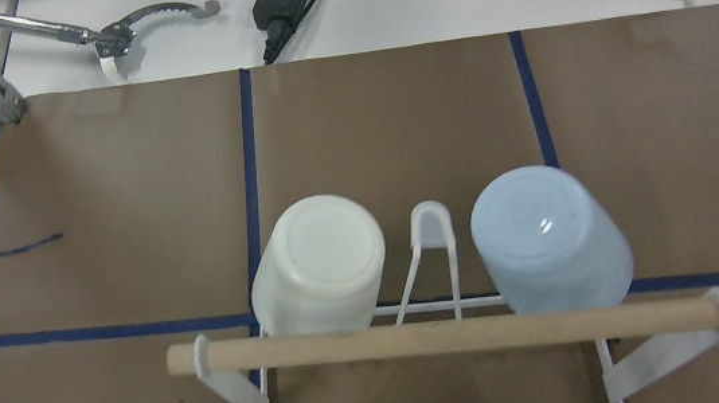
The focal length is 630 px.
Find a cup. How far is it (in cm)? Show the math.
Position in the image: (553, 250)
Endpoints: (489, 273), (607, 216)
Apparent size = sqrt((607 - 489)^2 + (273 - 216)^2) = 131 px
Actual size: about 6.4 cm
Depth = focal length * actual size / apparent size = 630 * 6.4 / 131 = 30.8 cm
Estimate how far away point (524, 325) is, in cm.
26.2
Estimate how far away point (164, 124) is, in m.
0.556
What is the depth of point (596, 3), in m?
0.631
